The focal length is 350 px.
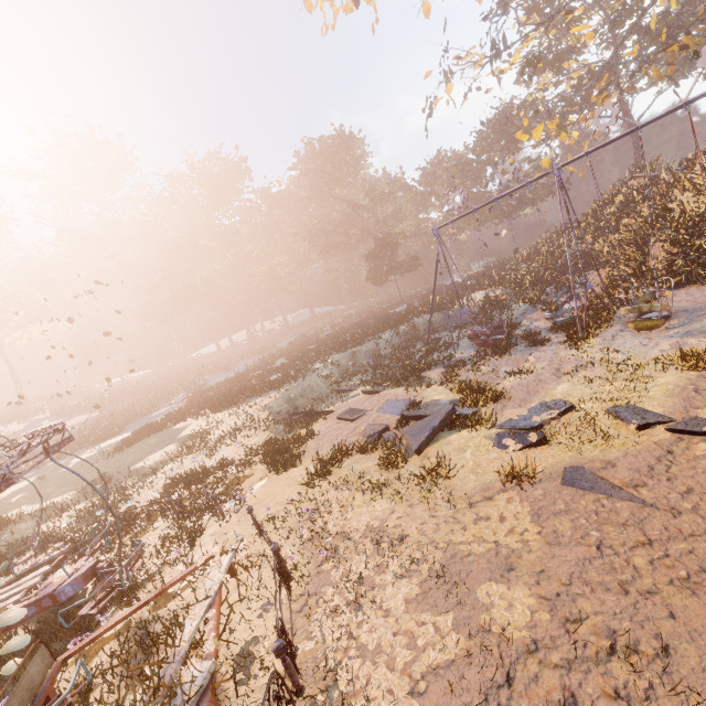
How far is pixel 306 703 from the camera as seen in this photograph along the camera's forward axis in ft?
13.1

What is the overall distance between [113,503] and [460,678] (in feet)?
47.8

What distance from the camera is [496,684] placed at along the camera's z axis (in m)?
3.66

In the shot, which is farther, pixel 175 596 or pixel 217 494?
pixel 217 494

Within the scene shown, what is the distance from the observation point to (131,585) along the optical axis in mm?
7602

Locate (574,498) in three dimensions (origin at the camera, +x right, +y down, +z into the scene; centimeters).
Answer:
(380, 249, 606)

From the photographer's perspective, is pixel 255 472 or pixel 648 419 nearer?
pixel 648 419

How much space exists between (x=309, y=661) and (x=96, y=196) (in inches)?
2884

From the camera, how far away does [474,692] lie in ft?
12.0

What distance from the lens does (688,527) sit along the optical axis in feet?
15.8

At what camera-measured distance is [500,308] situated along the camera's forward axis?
22.5 meters

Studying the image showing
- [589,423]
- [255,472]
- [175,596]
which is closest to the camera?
[175,596]

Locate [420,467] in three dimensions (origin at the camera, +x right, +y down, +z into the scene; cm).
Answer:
(159, 267, 827)

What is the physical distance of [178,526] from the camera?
9922 mm

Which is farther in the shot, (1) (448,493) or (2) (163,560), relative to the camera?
(2) (163,560)

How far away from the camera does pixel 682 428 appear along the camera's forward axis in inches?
258

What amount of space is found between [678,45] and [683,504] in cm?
2930

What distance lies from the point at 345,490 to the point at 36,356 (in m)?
88.1

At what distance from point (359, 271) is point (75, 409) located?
1836 inches

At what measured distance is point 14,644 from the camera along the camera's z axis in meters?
5.30

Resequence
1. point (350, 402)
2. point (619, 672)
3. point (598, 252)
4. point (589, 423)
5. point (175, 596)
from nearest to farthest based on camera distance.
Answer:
point (619, 672), point (175, 596), point (589, 423), point (350, 402), point (598, 252)

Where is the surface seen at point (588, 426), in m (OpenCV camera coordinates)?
(5.17, 1.61, 7.75)

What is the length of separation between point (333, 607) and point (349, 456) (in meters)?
5.01
